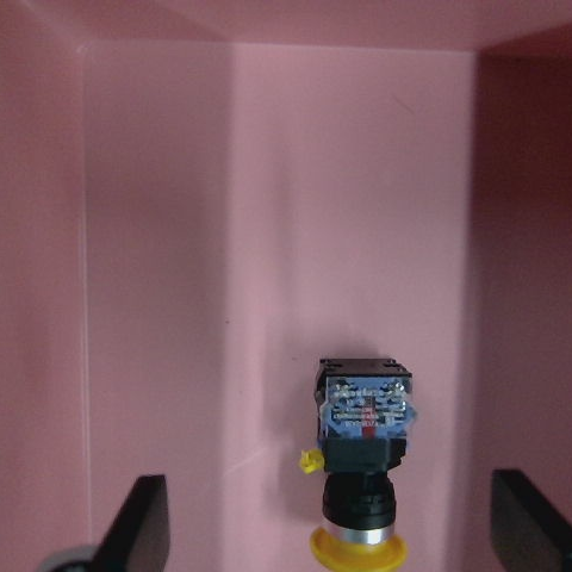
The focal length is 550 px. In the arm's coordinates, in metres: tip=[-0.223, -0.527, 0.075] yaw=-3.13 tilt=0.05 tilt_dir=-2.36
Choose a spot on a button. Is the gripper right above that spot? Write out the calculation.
Button: at (365, 459)
Spot straight below the gripper: (315, 444)
Offset right in the image ~ 0.017 m
Offset up in the image ~ -0.004 m
Image right, in the arm's axes = (cos(yaw), sin(yaw)) = (cos(-3.13), sin(-3.13)) = (-1.000, -0.012)
Image up, in the arm's axes = (-sin(yaw), cos(yaw)) = (0.012, -1.000)
Move = offset right * image right + offset up * image up = 0.017 * (-1.000, -0.012) + (-0.004) * (0.012, -1.000) = (-0.017, 0.004) m
New position = tip + move = (-0.223, -0.527) + (-0.017, 0.004) = (-0.240, -0.523) m
Length of the move = sqrt((-0.017)**2 + 0.004**2) = 0.017 m
Lined up (within 0.02 m)? 0.017 < 0.02, so yes
